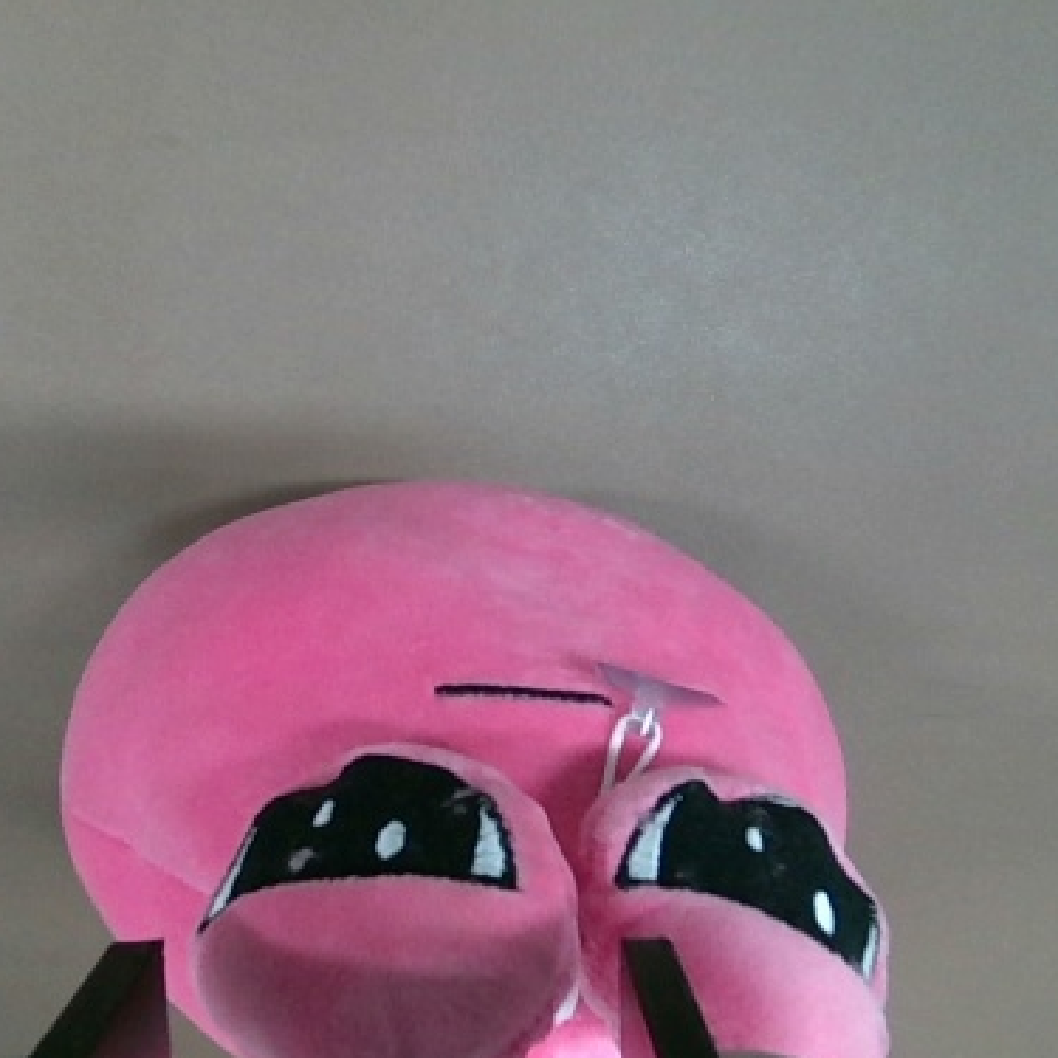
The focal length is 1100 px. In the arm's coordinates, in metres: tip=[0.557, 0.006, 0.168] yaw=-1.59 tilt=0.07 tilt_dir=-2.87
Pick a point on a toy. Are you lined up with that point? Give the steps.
Toy: pixel (404, 890)
Spot straight below the gripper: (391, 983)
Error right in the picture ≈ 0.002 m
Error up in the picture ≈ 0.014 m
Picture right, in the arm's axes = (cos(yaw), sin(yaw)) = (cos(-1.59), sin(-1.59)) = (-0.019, -1.000)
Picture up, in the arm's axes = (-sin(yaw), cos(yaw)) = (1.000, -0.019)
Move = error right · picture right + error up · picture up = 0.002 · (-0.019, -1.000) + 0.014 · (1.000, -0.019) = (0.014, -0.002) m
New position = tip + move = (0.557, 0.006) + (0.014, -0.002) = (0.571, 0.004) m
Length of the move = √(0.014² + (-0.002)²) = 0.014 m
Lined up (within 0.02 m)? 0.014 < 0.02, so yes
